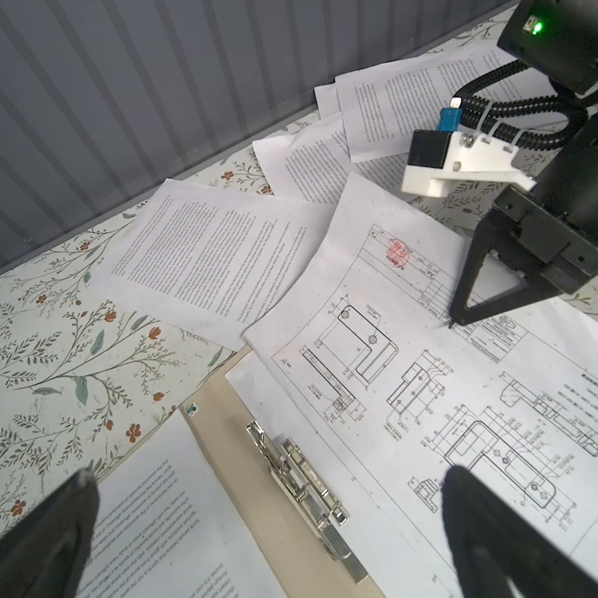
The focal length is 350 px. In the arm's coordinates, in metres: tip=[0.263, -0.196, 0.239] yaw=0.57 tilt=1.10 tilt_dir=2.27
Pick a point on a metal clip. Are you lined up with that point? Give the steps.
Metal clip: pixel (300, 476)
Where the gripper would land if it went straight down: (334, 532)
Error right in the picture ≈ -0.025 m
Error up in the picture ≈ 0.037 m
Picture right, in the arm's axes = (cos(yaw), sin(yaw)) = (cos(0.57), sin(0.57)) = (0.842, 0.540)
Picture up, in the arm's axes = (-sin(yaw), cos(yaw)) = (-0.540, 0.842)
Move = error right × picture right + error up × picture up = -0.025 × (0.842, 0.540) + 0.037 × (-0.540, 0.842) = (-0.041, 0.018) m
Goal = tip + move = (0.263, -0.196) + (-0.041, 0.018) = (0.222, -0.178) m
Length of the move = √((-0.041)² + 0.018²) = 0.045 m
Lined up (within 0.02 m)? 0.045 ≥ 0.02, so no
